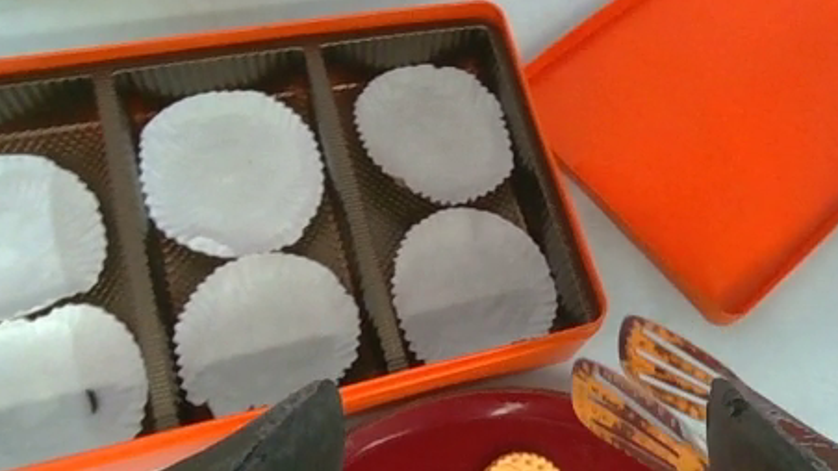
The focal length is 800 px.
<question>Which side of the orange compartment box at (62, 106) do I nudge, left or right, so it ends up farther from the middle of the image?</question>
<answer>right</answer>
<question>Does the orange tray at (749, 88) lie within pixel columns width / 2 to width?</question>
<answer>yes</answer>
